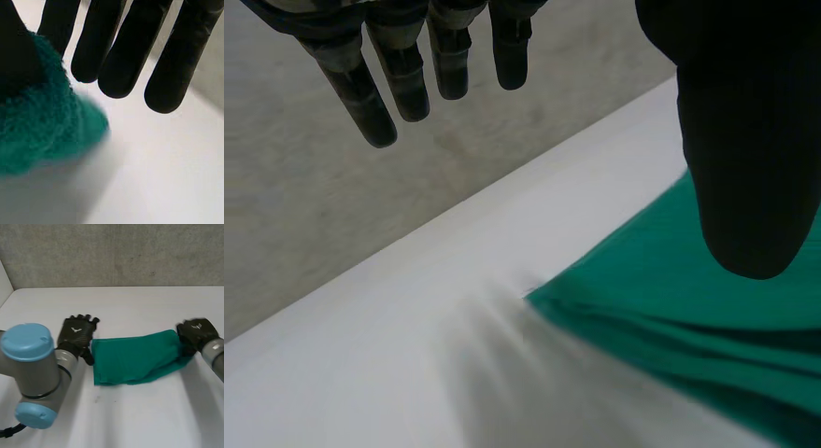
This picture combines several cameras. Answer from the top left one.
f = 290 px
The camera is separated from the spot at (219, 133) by 55.0 cm.
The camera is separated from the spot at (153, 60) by 64.0 cm.
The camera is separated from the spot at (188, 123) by 50.5 cm.
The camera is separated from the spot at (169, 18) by 61.1 cm.
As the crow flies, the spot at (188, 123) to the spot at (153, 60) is 19.1 cm.
